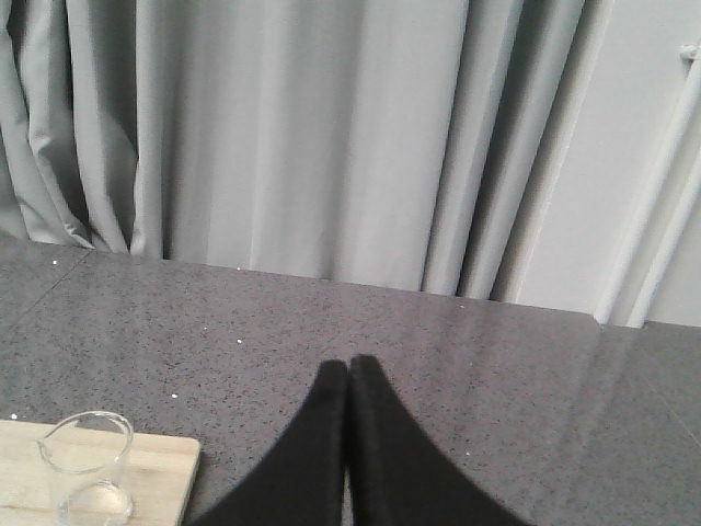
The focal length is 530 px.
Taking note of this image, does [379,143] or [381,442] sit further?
[379,143]

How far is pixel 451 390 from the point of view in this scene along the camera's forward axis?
0.539 meters

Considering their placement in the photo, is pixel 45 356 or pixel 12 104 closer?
pixel 45 356

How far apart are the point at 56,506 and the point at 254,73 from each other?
0.474 m

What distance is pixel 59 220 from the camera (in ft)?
2.210

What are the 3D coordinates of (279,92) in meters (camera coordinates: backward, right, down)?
(-0.617, -0.086, -0.182)

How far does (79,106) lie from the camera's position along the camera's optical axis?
0.607m

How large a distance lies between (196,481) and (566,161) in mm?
533

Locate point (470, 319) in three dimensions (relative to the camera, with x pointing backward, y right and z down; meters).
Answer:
(-0.675, 0.146, 0.085)

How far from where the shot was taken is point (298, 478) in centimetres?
7.2

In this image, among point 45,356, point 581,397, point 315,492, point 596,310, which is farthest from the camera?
point 596,310

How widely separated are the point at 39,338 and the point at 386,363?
339mm

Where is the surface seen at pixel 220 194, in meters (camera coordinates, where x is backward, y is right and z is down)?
(-0.692, -0.172, -0.073)

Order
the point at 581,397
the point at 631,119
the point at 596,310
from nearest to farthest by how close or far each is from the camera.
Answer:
1. the point at 581,397
2. the point at 631,119
3. the point at 596,310

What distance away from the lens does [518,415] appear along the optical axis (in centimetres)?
51.8

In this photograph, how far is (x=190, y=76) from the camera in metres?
0.635

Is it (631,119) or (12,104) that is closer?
(12,104)

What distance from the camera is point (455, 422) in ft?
1.627

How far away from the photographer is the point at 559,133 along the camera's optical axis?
65.7cm

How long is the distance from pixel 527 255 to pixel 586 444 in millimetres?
276

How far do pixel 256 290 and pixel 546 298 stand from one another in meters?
0.389

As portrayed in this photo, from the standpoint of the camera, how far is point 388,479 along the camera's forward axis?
7.2 cm

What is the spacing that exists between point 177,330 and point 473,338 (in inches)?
13.20
